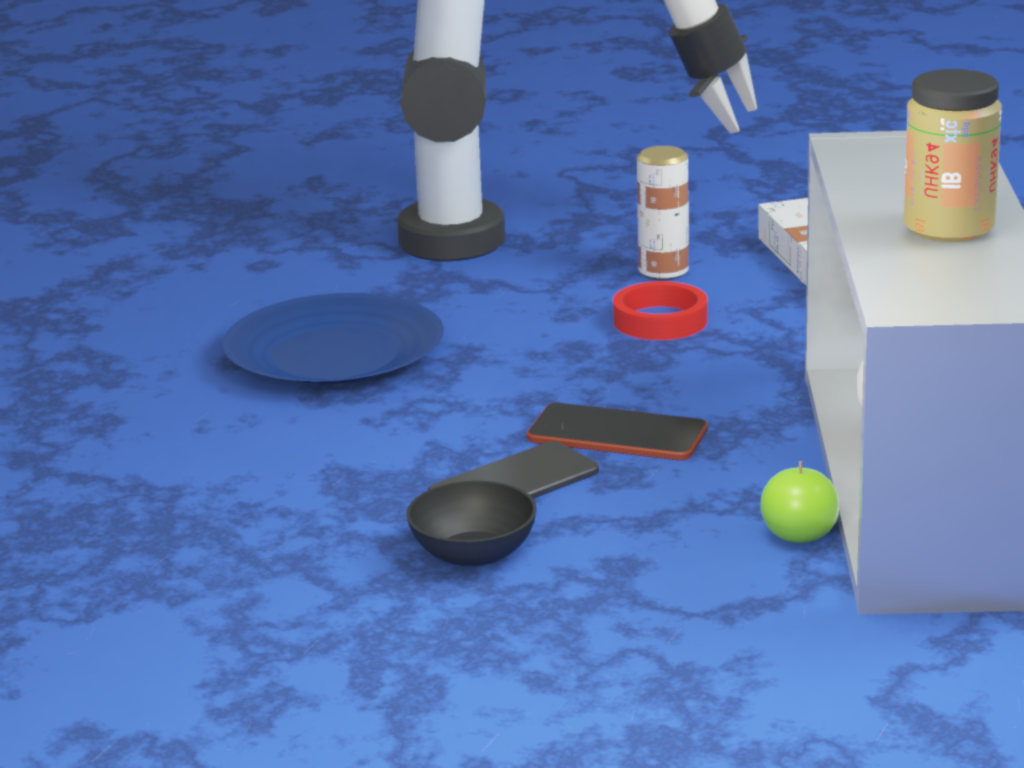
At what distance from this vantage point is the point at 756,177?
270.3 centimetres

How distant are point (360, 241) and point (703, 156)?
470 mm

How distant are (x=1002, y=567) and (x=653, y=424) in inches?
16.55

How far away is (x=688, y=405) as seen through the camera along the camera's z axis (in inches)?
84.33

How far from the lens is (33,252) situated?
2.57m

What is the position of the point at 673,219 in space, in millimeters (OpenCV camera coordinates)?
(168, -171, 2392)

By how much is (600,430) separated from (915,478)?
1.356 ft

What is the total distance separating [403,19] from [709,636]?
5.913ft

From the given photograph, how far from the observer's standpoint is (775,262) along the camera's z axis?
245.8 cm

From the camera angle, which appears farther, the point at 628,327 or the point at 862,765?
the point at 628,327

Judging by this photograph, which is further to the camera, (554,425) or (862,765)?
(554,425)

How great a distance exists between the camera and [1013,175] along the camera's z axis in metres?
2.68

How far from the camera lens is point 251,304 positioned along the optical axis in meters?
2.41

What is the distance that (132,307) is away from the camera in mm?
2410

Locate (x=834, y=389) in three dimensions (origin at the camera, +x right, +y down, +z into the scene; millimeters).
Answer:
(299, 5, 2128)

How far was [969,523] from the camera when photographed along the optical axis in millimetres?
1751

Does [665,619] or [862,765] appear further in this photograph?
[665,619]
